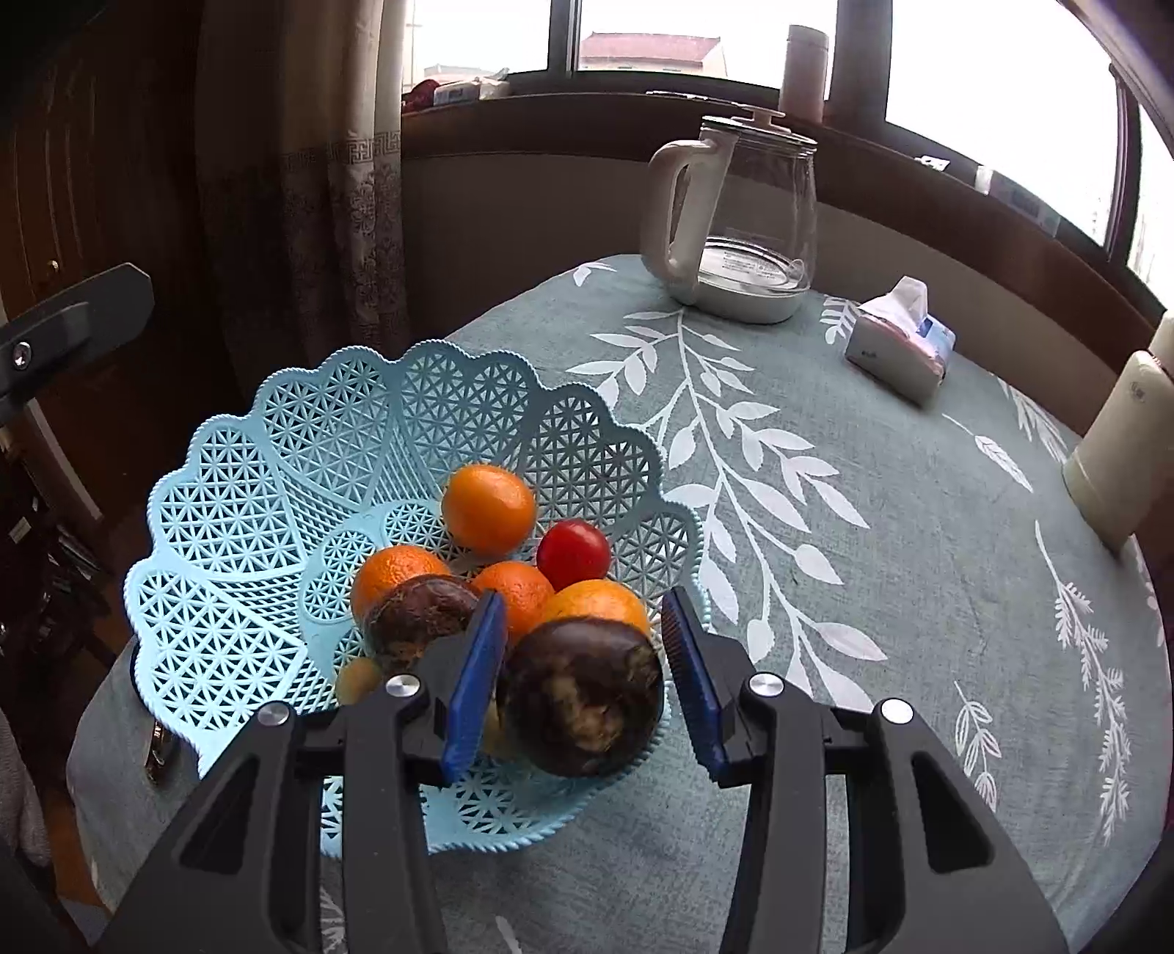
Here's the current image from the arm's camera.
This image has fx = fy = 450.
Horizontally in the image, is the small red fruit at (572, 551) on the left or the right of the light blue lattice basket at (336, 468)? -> right
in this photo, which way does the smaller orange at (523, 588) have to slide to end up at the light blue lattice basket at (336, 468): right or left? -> left
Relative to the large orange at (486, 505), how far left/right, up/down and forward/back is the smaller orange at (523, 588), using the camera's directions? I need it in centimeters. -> right by 1.9 centimetres, then down by 2.6 centimetres, then back by 3.3 centimetres
